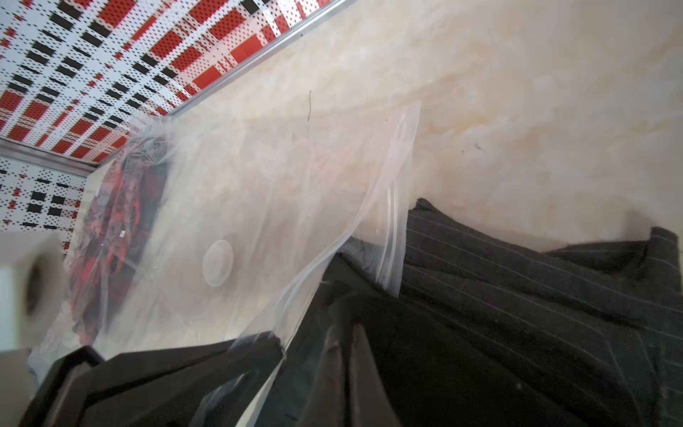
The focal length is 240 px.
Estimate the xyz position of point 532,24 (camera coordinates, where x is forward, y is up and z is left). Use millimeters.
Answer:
(205, 148, -162)

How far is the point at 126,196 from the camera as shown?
50.8 centimetres

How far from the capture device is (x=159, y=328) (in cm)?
34.9

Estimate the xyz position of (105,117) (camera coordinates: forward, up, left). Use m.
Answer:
(0.559, 0.203, 0.558)

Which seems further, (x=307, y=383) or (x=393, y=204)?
(x=393, y=204)

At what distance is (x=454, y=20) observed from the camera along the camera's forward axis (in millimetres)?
242

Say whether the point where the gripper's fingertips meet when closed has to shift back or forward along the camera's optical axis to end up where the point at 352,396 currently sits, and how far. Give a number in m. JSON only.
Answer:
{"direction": "back", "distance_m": 0.034}

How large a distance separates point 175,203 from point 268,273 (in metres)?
0.258

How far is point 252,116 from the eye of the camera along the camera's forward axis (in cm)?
36.7

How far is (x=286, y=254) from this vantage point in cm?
27.0

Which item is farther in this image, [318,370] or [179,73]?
[179,73]

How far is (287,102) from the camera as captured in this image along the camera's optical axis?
335 millimetres

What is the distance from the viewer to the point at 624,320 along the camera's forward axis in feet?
0.405

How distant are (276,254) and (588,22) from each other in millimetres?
338

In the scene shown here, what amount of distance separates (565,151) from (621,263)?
0.075m

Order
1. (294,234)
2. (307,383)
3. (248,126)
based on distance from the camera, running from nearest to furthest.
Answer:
(307,383) → (294,234) → (248,126)

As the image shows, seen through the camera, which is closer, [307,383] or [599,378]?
[307,383]

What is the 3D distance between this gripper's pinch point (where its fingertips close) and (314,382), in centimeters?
3.0

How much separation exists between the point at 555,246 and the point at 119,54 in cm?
67.7

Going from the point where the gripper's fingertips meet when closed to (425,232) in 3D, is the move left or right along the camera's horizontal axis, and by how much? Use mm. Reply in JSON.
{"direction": "right", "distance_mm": 64}

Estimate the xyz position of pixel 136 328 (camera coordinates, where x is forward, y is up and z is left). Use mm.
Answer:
(376, -175, 327)

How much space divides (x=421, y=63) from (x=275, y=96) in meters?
0.208

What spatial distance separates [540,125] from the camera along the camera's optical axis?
0.184 m

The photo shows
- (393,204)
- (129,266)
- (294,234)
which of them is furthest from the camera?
(129,266)

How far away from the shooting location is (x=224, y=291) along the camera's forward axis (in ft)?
0.996

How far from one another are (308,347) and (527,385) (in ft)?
0.503

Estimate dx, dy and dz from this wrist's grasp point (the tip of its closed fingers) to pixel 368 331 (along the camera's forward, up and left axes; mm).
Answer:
(75, -30, -17)
